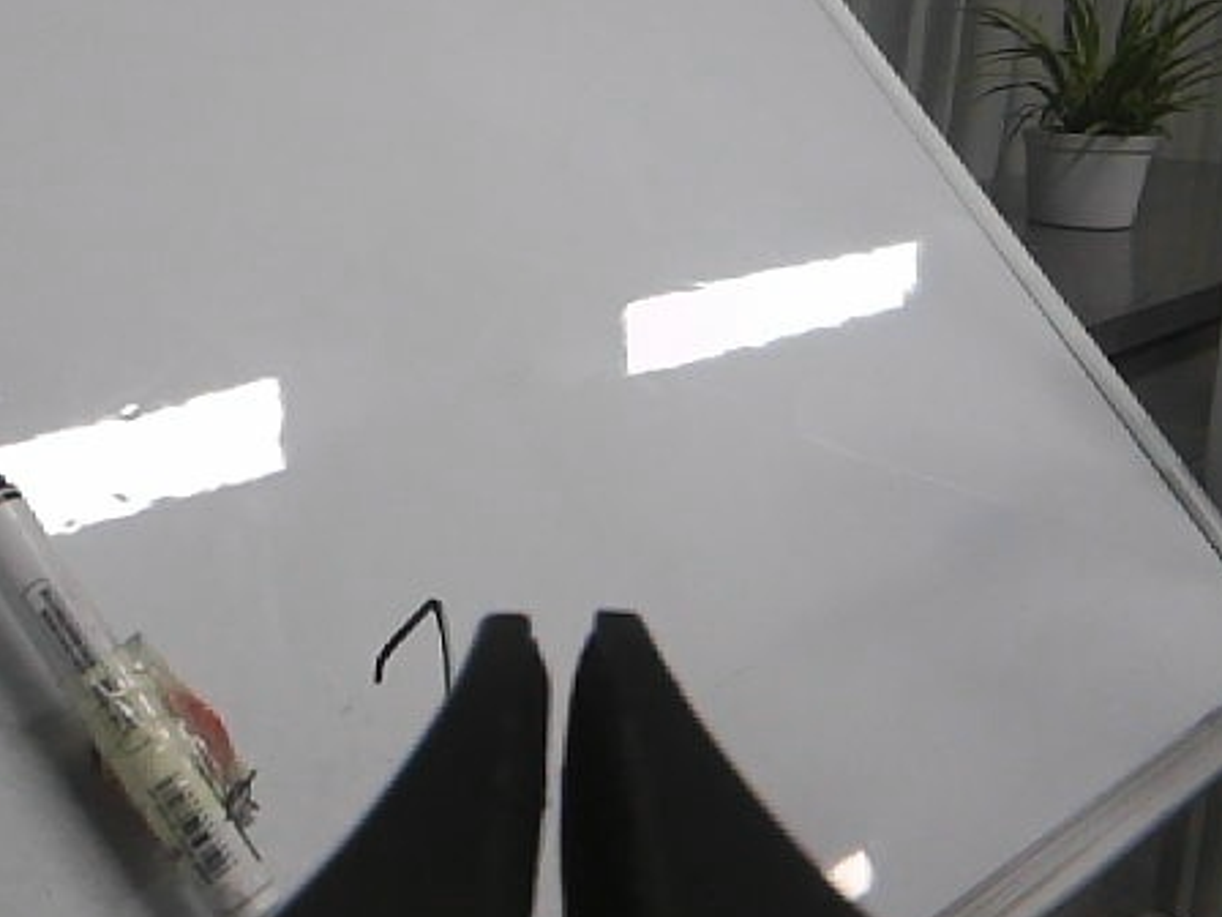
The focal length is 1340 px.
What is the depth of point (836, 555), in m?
0.47
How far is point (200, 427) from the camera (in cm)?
36.5
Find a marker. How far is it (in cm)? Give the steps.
Location: (165, 749)
Edge pixels: (86, 721), (166, 664)
Apparent size = sqrt((166 - 86)^2 + (721 - 664)^2) = 98 px
Physical size ≈ 2.3 cm
Distance from the camera = focal length * physical size / apparent size = 1340 * 2.3 / 98 = 31.4 cm
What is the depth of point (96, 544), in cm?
33.3
